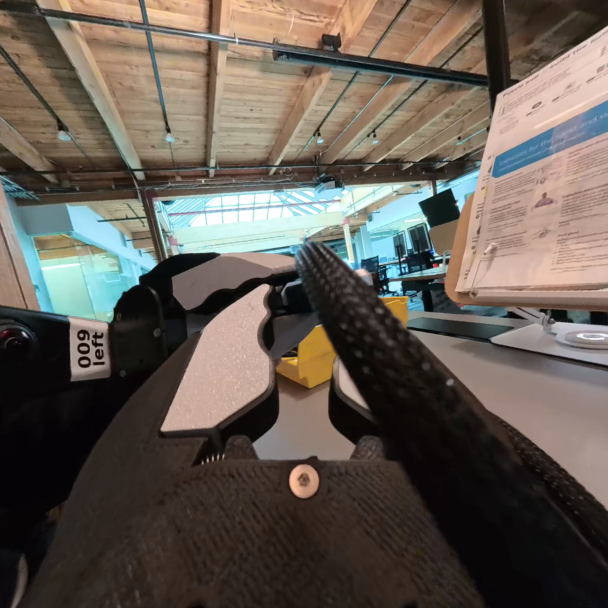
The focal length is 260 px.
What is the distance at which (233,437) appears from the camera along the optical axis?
0.061 m

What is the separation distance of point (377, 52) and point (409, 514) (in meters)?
4.522

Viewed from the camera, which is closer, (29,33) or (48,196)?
(29,33)

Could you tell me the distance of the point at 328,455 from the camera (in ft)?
0.870

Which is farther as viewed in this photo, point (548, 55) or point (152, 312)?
point (548, 55)

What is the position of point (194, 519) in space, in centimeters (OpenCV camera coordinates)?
(-1.9, 3.8, 4.5)

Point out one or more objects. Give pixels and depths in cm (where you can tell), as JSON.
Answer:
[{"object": "switch", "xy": [292, 296], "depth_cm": 13.0}, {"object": "table", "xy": [493, 378], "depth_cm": 35.4}, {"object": "braided black hdmi cable", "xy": [378, 345]}, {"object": "yellow bin", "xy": [312, 361], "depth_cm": 41.9}]

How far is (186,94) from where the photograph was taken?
3245 millimetres

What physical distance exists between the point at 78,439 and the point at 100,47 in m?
3.861

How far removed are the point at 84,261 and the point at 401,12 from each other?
5855mm

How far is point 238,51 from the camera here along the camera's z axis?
277.8cm

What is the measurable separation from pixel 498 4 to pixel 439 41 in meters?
3.396

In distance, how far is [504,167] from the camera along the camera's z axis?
45.5 centimetres

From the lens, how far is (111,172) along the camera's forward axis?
4213 millimetres

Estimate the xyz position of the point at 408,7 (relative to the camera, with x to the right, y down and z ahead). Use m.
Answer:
(1.106, -3.122, 2.688)

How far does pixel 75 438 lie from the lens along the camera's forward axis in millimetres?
219

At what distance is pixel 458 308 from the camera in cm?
277.3

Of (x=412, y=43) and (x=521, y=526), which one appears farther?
(x=412, y=43)
